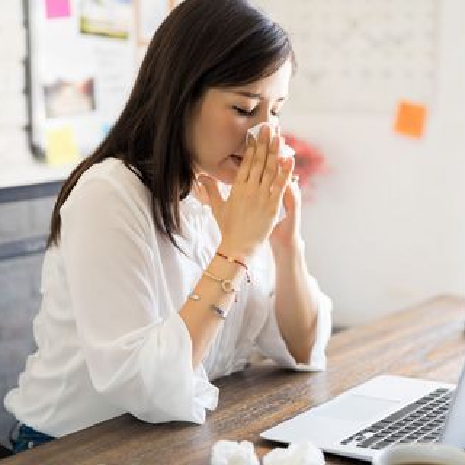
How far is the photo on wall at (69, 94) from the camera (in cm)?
250.6
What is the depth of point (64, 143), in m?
2.504
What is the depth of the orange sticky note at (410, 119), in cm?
298.4
